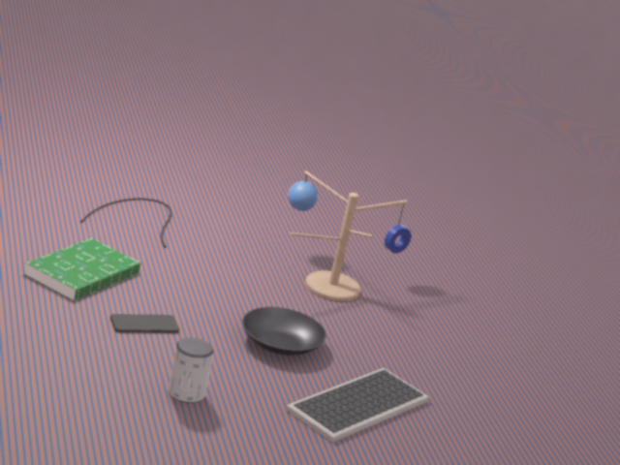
Q1. What distance separates the book at column 82, row 268 from the camera?
[1] 3.12 m
[2] 1.73 m
A1. 1

Q2. Please verify whether the lens is less than 1.4 m from the ball at column 302, row 196.
[1] No
[2] Yes
A2. 1

Q3. Report the point-to-point distance between the phone at column 144, row 324 and the ball at column 302, row 196.
[1] 1.19 m
[2] 0.57 m
[3] 0.13 m
[4] 0.27 m
A3. 2

Q4. Let me check the distance from the book at column 82, row 268 to point column 310, row 282.
[1] 0.54 m
[2] 0.26 m
A4. 1

